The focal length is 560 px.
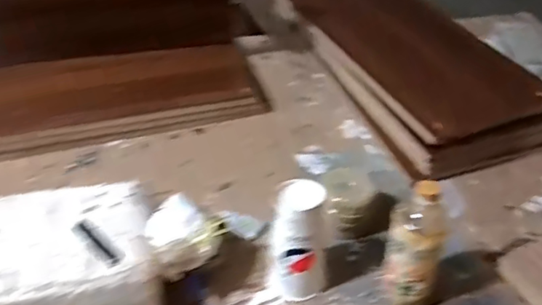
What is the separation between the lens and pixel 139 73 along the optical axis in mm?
1370

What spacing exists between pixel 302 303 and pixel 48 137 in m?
0.62

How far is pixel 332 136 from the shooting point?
1.14 meters

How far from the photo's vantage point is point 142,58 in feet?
4.55

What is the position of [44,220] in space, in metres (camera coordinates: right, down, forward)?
(-0.306, 0.093, 0.791)

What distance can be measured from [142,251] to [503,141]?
738 millimetres

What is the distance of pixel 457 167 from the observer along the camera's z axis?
43.38 inches

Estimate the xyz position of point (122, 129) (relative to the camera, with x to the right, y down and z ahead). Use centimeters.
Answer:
(-29.0, -4.4, 113.9)

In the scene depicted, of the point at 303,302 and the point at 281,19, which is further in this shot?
the point at 281,19

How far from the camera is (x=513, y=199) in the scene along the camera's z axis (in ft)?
3.25

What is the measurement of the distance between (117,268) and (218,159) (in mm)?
377

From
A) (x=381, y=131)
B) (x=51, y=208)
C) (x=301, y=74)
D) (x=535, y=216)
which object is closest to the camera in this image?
(x=51, y=208)

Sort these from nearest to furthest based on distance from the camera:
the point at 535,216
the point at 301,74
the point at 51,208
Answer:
1. the point at 51,208
2. the point at 535,216
3. the point at 301,74

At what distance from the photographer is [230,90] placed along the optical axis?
1.26 m

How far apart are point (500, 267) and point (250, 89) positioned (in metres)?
0.66

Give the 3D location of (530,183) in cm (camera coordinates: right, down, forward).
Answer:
(49.7, 5.9, 102.4)

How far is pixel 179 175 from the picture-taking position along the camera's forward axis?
103.0 cm

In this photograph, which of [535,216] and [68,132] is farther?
[68,132]

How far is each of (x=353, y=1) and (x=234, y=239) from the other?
2.749 feet

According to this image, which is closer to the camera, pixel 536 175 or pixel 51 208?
pixel 51 208

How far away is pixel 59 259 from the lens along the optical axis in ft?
2.41

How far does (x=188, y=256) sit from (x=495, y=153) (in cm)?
66.5

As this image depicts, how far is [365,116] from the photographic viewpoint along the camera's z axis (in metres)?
1.14
